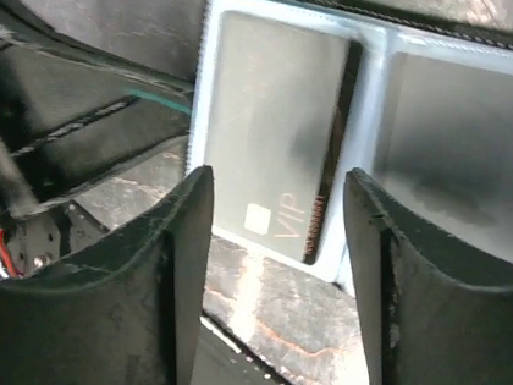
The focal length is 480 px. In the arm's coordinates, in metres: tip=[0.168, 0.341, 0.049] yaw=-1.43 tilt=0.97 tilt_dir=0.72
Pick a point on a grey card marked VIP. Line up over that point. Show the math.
Grey card marked VIP: pixel (274, 133)
Where the gripper would land: (321, 165)
Gap right in the image: about -0.018 m
Gap up in the image: about 0.010 m
Image right, in the arm's axes = (cos(yaw), sin(yaw)) = (cos(-1.43), sin(-1.43)) = (0.140, -0.990)
Image up, in the arm's axes = (-sin(yaw), cos(yaw)) = (0.990, 0.140)
Move = gap right * image right + gap up * image up = -0.018 * (0.140, -0.990) + 0.010 * (0.990, 0.140) = (0.007, 0.019) m
New position = tip + move = (0.168, 0.341) + (0.007, 0.019) = (0.175, 0.360) m
Distance to move = sqrt(0.007^2 + 0.019^2) = 0.02025 m
Lined up already (within 0.02 m)? 0.02025 >= 0.02, so no
